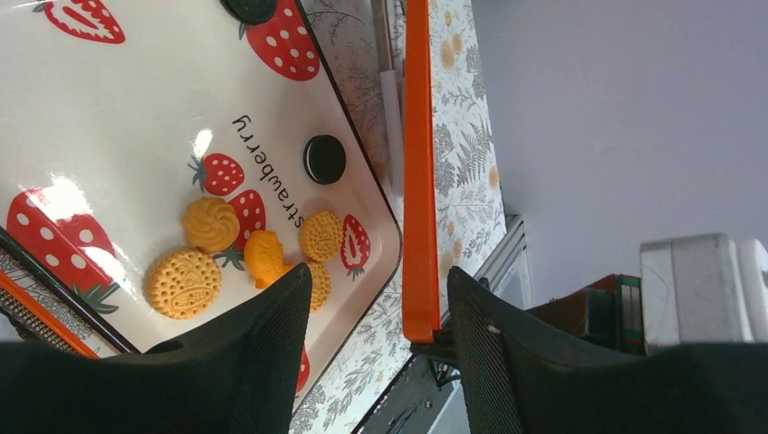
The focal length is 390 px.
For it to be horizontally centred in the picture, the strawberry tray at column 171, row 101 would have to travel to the right.
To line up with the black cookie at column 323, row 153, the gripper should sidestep left.
